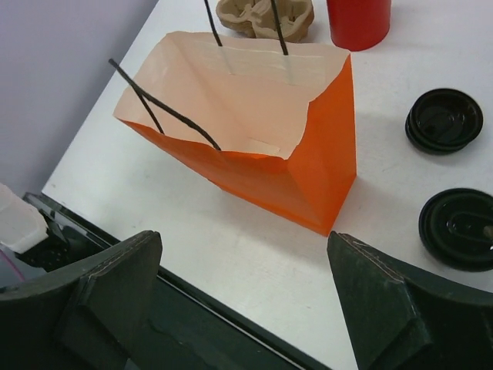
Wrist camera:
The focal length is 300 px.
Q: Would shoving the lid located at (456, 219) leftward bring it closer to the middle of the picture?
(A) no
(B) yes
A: (B) yes
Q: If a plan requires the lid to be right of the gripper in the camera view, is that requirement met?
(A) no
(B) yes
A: (B) yes
